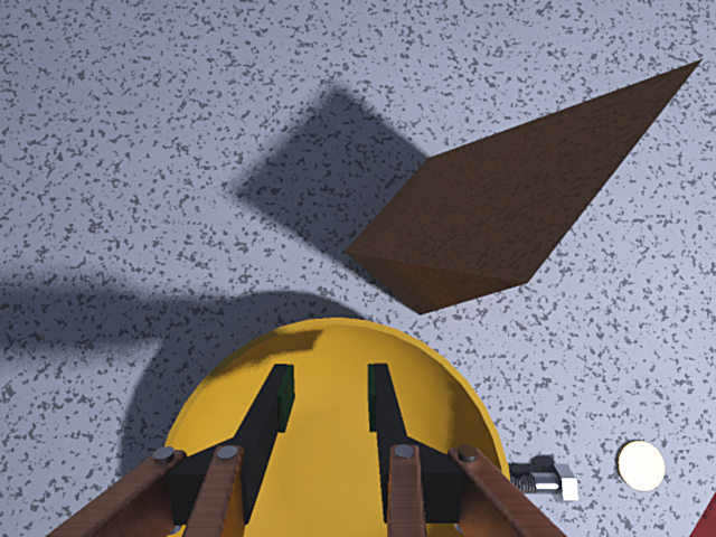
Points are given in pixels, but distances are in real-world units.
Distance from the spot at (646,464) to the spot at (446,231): 17.7cm
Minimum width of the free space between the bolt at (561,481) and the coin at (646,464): 3.0cm
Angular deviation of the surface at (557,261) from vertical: 90 deg
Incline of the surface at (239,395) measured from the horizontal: 48 deg
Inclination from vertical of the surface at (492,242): 23 deg
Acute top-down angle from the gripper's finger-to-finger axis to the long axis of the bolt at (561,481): 1 deg
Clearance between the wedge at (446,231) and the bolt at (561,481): 8.6cm
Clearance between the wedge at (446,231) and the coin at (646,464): 12.4cm
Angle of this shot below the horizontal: 80 deg
